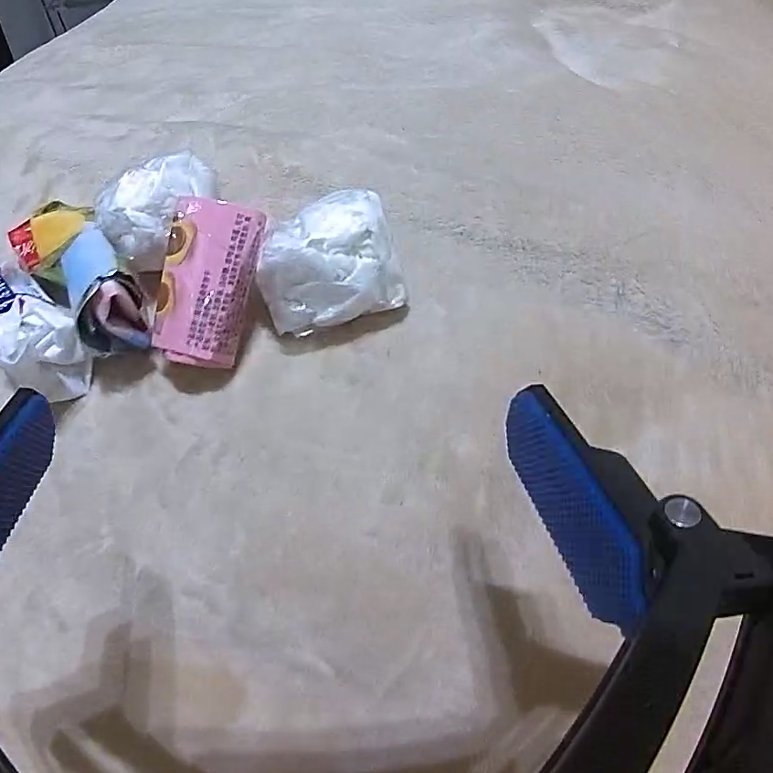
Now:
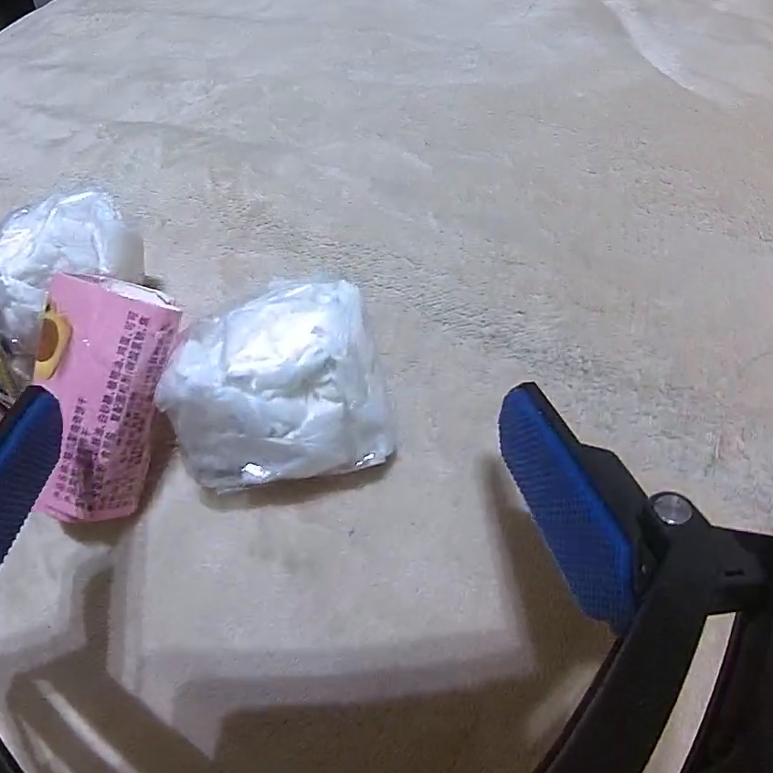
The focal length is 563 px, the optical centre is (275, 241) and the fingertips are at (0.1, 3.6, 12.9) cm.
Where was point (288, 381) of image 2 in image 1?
[345, 243]
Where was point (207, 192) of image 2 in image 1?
[255, 162]
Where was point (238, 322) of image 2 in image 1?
[309, 214]
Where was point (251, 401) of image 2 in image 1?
[324, 257]
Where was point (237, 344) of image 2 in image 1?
[310, 225]
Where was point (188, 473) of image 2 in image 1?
[270, 334]
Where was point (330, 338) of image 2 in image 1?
[367, 217]
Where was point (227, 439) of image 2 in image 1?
[308, 287]
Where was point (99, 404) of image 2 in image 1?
[220, 274]
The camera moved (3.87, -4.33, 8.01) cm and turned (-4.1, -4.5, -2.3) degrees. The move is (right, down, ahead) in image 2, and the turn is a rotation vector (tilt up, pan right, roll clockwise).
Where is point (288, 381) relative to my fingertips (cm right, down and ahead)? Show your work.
Same point in image 1: (345, 243)
Lens distortion: small
Corrected for the turn = (345, 243) rotated by (4.1, 4.5, 2.3) degrees = (391, 206)
Parallax in y = 206 - 381 = -175 px
Pixels from centre = 206 - 241 = -35 px
Depth = (focal length * move down - pixels from centre * move ahead) / parallax = (563 * (-4.33) - (-35) * 8.01) / (-175) = (-2437.79 - (-280.35)) / (-175) = -2157.44 / (-175) = 12.3 cm
Right of the camera = (x - centre x) * depth / focal length = (288 - 275) * 12.3 / 563 = 0.3 cm
Down from the camera = (y - centre y) * depth / focal length = (381 - 241) * 12.3 / 563 = 3.1 cm
Offset = (right, down, depth) - fingertips = (0.3, 3.1, 12.3) - (0.1, 3.6, 12.9) = (0.2, -0.5, -0.6) cm
Between the fingers? yes
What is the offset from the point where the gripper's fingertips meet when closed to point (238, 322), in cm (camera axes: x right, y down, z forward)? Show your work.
Same point in image 1: (309, 214)
Lens distortion: small
Corrected for the turn = (309, 214) rotated by (4.1, 4.5, 2.3) degrees = (356, 175)
Parallax in y = 175 - 322 = -147 px
Pixels from centre = 175 - 241 = -66 px
Depth = (focal length * move down - pixels from centre * move ahead) / parallax = (563 * (-4.33) - (-66) * 8.01) / (-147) = (-2437.79 - (-528.66)) / (-147) = -1909.13 / (-147) = 13.0 cm
Right of the camera = (x - centre x) * depth / focal length = (238 - 275) * 13.0 / 563 = -0.9 cm
Down from the camera = (y - centre y) * depth / focal length = (322 - 241) * 13.0 / 563 = 1.9 cm
Offset = (right, down, depth) - fingertips = (-0.9, 1.9, 13.0) - (0.1, 3.6, 12.9) = (-1.0, -1.7, 0.1) cm
Between the fingers? maybe
